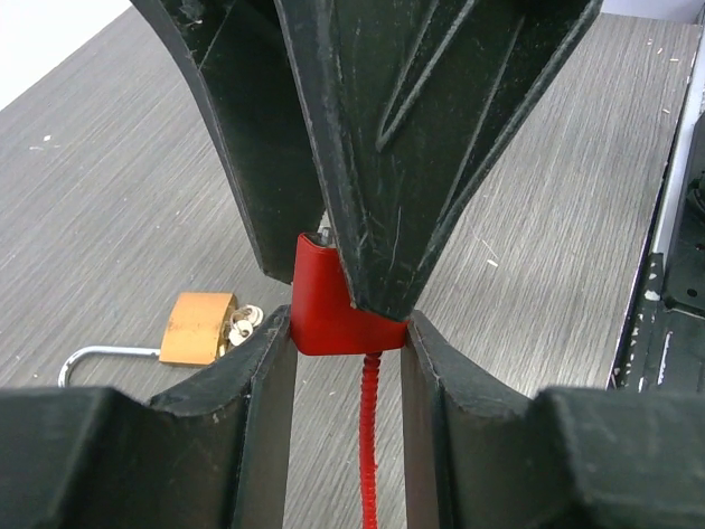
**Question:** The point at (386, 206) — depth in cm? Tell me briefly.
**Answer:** Depth: 8.4 cm.

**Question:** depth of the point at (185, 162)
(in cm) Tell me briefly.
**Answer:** I'd estimate 43.9 cm.

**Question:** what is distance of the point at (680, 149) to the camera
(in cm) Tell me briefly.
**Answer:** It's roughly 36.6 cm from the lens.

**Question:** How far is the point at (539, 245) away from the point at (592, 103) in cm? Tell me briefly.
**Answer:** I'd say 17.4 cm.

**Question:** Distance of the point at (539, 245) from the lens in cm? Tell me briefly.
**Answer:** Somewhere near 33.7 cm.

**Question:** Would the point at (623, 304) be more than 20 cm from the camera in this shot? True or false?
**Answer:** True

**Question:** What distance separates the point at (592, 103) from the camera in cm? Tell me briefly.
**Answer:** 40.9 cm from the camera.

